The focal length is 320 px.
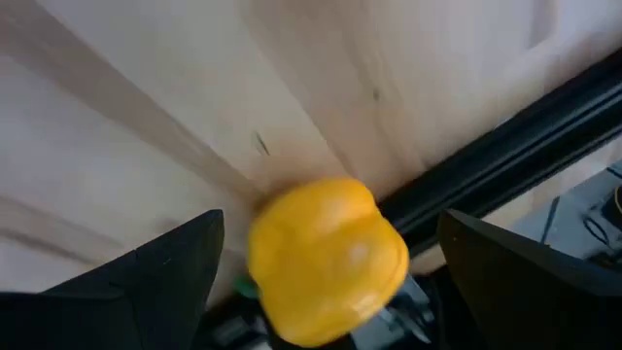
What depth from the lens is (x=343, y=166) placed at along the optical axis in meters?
0.19

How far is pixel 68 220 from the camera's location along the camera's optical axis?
147 mm

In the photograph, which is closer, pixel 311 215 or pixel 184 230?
pixel 184 230

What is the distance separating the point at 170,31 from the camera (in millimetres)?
111

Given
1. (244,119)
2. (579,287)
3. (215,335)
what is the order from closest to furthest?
(579,287) < (244,119) < (215,335)

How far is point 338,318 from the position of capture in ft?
0.48

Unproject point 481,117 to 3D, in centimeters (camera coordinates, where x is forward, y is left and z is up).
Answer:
(20.0, -10.8, 3.7)

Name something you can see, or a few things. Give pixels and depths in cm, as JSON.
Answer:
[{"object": "yellow pepper", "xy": [326, 258], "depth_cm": 14.8}]

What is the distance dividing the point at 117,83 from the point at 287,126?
72 millimetres

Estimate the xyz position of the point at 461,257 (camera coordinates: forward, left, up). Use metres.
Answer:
(0.094, -0.045, -0.024)

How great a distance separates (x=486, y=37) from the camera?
16.1cm

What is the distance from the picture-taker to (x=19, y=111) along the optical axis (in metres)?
0.11

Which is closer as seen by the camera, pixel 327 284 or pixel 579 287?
pixel 579 287

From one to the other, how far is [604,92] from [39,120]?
0.31 metres

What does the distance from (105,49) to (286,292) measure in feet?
0.40

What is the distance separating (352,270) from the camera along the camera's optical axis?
0.15 metres

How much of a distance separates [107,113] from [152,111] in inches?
0.63

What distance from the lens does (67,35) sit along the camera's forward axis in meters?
0.10
